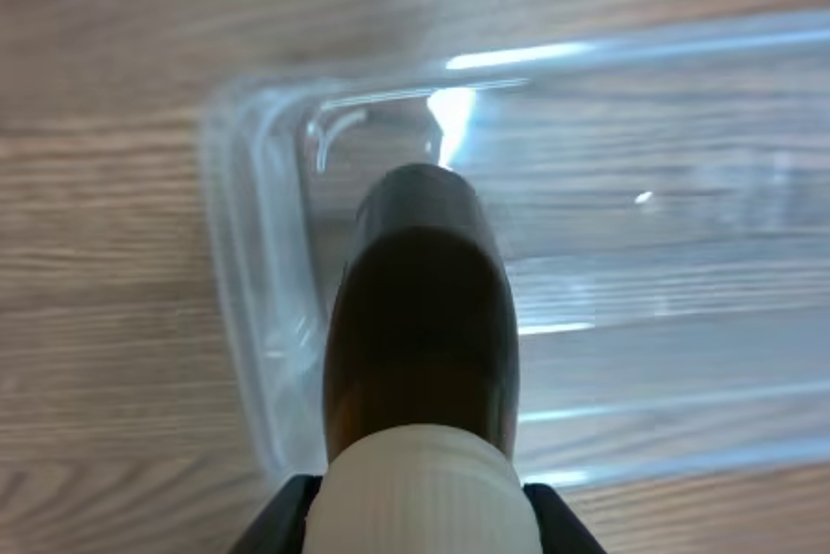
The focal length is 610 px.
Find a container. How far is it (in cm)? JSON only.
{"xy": [737, 172], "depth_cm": 26.8}
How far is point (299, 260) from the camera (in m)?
0.270
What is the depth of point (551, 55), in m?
0.248
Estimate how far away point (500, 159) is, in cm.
26.1
